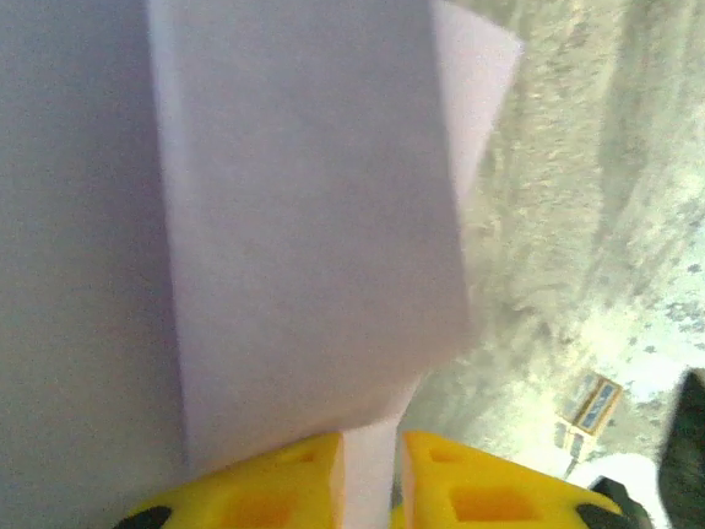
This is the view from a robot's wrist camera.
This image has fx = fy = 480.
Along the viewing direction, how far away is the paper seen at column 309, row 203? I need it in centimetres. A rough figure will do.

7 centimetres

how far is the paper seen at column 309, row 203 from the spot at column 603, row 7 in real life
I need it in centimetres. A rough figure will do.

10 centimetres

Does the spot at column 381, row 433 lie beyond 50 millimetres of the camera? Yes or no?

yes

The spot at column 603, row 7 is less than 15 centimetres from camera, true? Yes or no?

yes

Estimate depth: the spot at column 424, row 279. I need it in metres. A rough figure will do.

0.10 metres

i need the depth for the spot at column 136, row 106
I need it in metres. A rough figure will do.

0.05 metres

